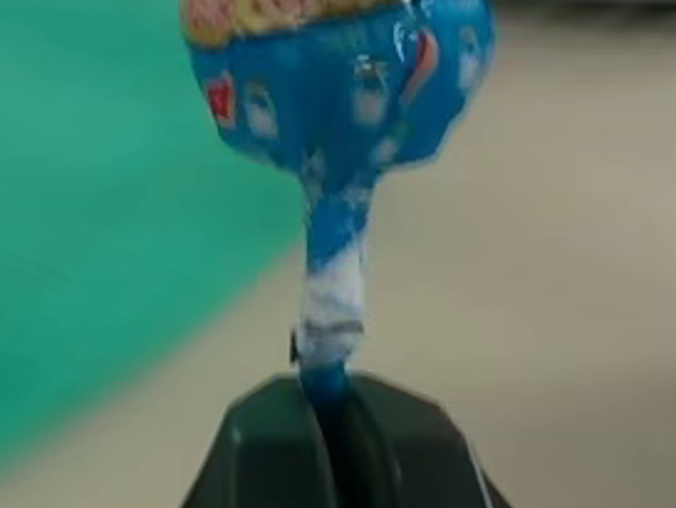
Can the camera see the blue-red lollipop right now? yes
